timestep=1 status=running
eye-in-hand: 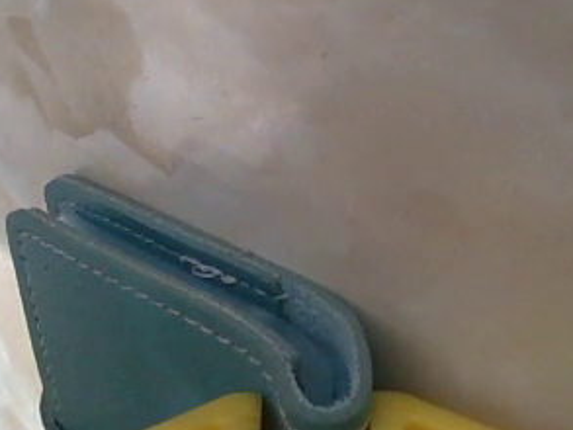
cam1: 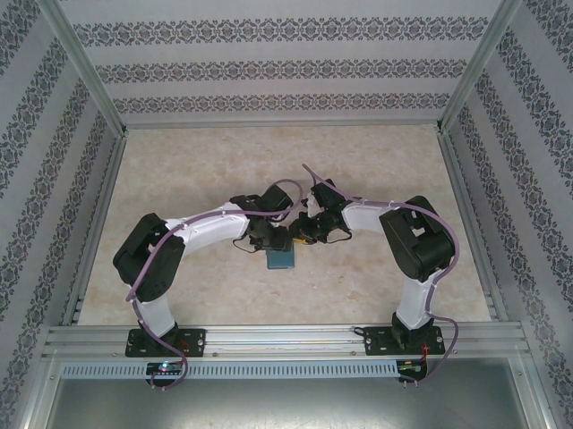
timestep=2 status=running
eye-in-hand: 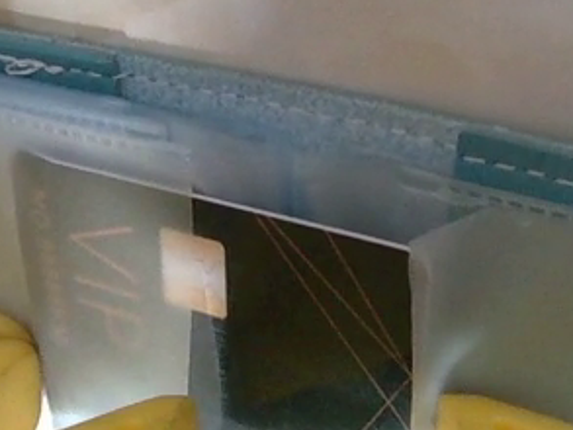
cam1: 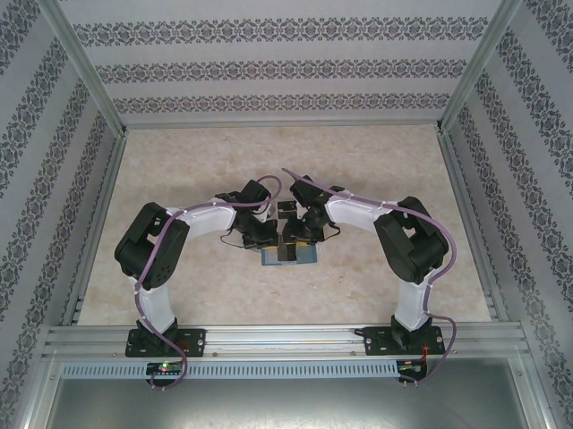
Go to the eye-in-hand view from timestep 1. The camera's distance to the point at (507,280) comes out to 8 centimetres.
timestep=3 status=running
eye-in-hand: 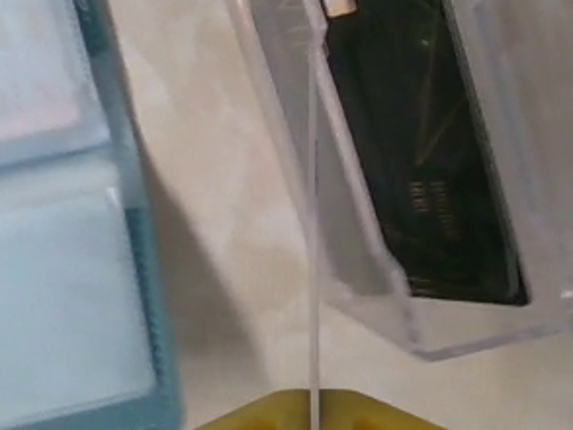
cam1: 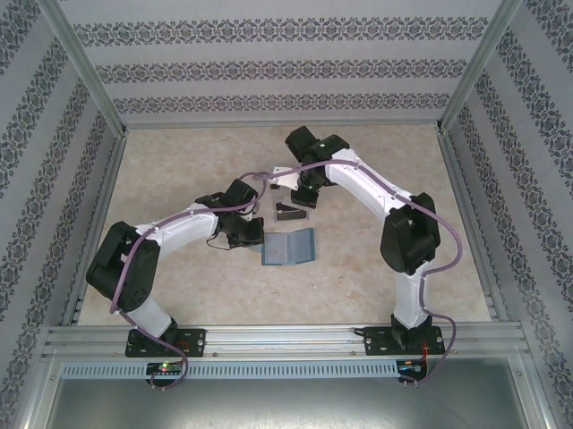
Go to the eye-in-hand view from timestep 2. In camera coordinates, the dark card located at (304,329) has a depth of 9 centimetres.
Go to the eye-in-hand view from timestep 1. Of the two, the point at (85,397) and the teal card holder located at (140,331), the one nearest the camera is the teal card holder located at (140,331).
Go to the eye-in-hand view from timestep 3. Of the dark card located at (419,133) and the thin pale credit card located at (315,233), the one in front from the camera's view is the dark card.
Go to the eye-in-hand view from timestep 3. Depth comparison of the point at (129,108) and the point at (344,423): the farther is the point at (129,108).
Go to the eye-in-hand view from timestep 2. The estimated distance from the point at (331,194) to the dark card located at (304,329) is 2 centimetres.
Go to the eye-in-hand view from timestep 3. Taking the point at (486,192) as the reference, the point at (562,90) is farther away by 4 centimetres.
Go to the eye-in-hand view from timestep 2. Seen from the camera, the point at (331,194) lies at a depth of 9 centimetres.
